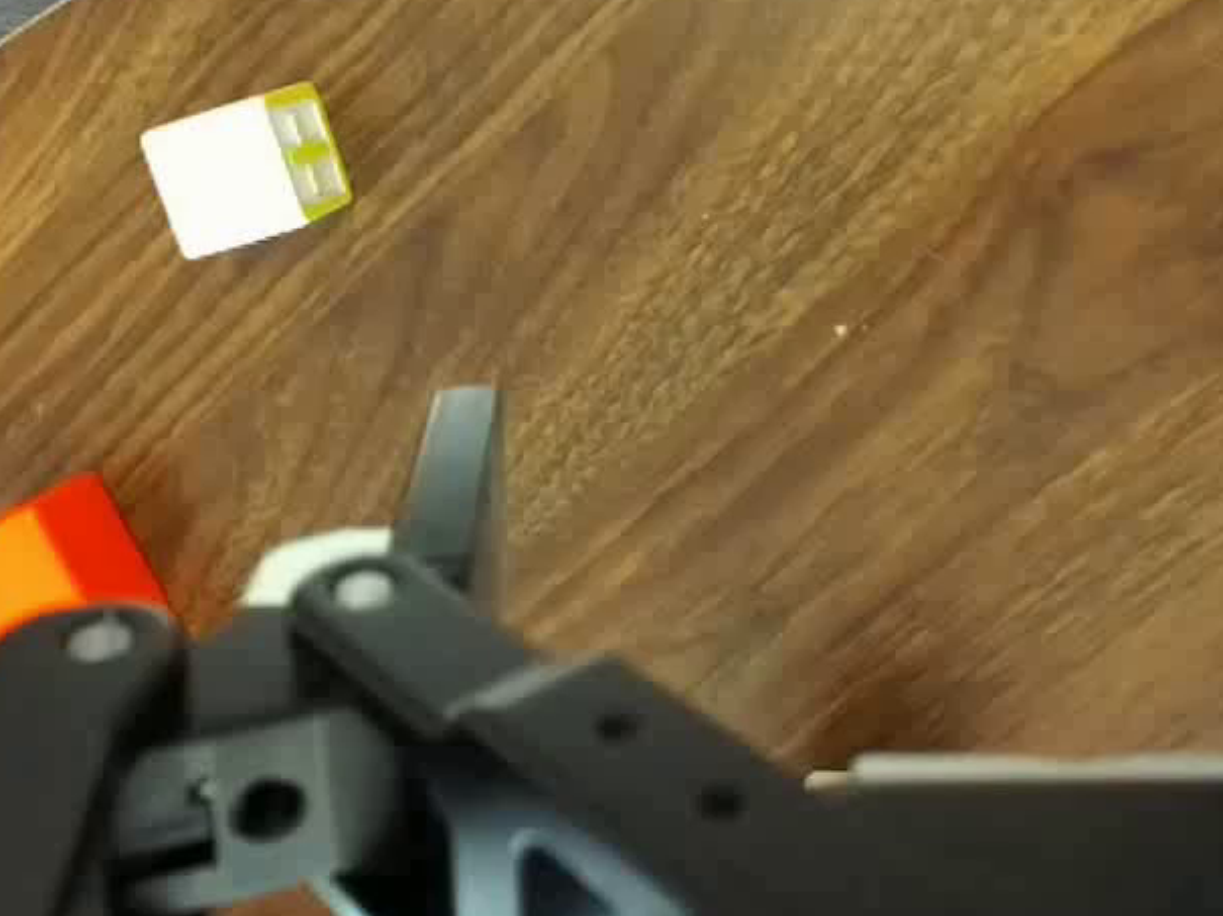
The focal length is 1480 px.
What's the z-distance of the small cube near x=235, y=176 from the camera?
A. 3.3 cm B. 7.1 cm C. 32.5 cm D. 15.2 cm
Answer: C. 32.5 cm
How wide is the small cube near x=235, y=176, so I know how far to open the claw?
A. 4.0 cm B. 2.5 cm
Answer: A. 4.0 cm
